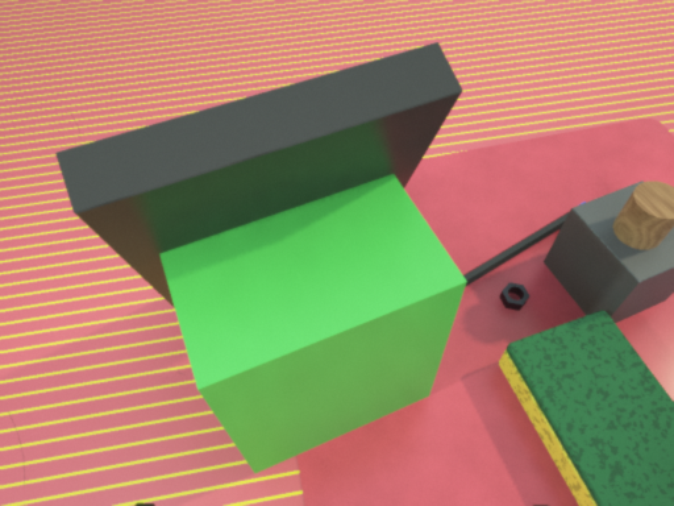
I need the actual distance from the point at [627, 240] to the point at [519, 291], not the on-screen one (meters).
0.076 m.
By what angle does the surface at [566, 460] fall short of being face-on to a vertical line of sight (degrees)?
89°.
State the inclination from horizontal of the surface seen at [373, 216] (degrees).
0°.
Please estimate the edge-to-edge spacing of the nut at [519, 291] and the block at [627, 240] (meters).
0.029 m.
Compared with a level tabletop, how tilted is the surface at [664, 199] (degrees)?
0°.
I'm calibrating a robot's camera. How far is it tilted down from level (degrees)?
55°.
